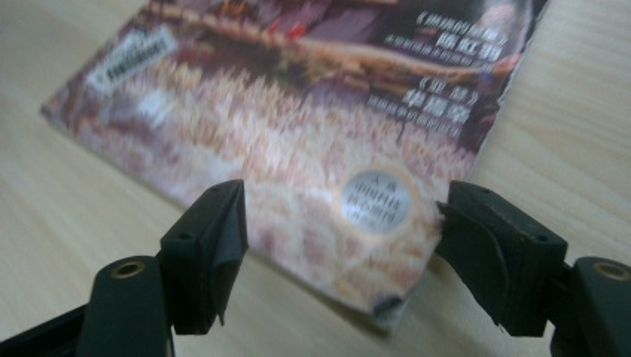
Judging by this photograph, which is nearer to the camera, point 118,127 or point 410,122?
point 410,122

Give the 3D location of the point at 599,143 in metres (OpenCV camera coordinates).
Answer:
(0.108, -0.013, 0.122)

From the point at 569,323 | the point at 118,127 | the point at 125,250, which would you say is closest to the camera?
the point at 569,323

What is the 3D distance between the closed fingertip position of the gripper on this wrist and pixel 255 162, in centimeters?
3.5

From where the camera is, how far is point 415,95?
12.3 centimetres

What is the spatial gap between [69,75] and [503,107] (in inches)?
8.77

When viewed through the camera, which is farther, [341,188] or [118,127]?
[118,127]

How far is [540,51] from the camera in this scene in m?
0.142

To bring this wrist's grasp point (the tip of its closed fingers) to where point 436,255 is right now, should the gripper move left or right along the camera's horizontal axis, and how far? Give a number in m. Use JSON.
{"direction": "right", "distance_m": 0.031}

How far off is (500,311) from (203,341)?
0.093 m

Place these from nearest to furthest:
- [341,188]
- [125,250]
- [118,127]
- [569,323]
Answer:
[569,323], [341,188], [125,250], [118,127]

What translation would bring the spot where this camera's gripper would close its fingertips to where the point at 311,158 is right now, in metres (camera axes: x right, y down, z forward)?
(-0.010, -0.014, 0.005)

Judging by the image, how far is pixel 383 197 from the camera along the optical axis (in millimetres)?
101

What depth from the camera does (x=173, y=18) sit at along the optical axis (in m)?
0.180

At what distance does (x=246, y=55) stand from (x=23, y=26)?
0.532 ft

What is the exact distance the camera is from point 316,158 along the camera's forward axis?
11.7 cm

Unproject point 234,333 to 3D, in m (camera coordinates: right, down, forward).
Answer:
(-0.027, 0.053, 0.109)

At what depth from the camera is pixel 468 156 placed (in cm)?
10.3

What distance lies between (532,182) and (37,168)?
215 millimetres

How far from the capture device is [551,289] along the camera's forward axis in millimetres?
65

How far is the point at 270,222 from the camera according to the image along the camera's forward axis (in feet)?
0.351

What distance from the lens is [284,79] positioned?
146 mm

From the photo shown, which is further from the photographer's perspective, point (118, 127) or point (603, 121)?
point (118, 127)

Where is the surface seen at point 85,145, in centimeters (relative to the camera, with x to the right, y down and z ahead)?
(-11.0, -1.6, 15.5)

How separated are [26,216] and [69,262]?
35 millimetres

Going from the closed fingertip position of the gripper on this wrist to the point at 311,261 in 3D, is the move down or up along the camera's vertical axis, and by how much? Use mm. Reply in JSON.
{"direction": "down", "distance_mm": 18}

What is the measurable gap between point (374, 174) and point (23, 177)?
164 mm
